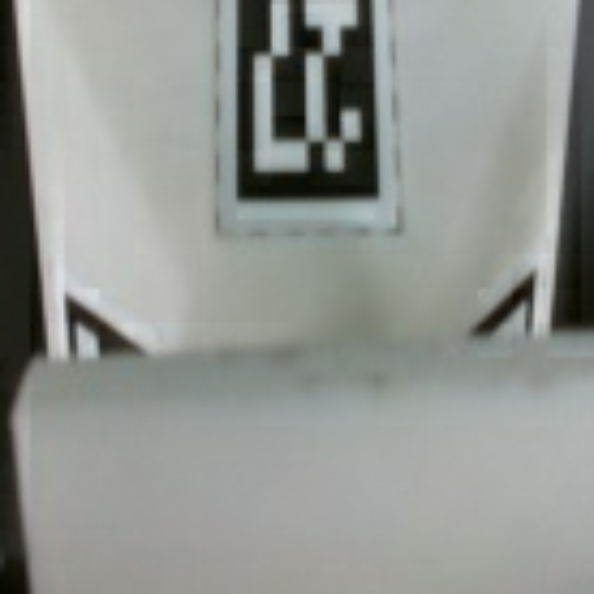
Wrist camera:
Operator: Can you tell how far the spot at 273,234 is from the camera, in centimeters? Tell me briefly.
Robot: Its depth is about 9.5 centimetres.
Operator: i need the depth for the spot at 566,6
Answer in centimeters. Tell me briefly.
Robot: Its depth is about 9.8 centimetres.
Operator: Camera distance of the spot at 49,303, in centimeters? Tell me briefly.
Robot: About 10.5 centimetres from the camera.
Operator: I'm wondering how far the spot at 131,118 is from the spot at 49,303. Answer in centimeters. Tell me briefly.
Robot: They're about 2.3 centimetres apart.
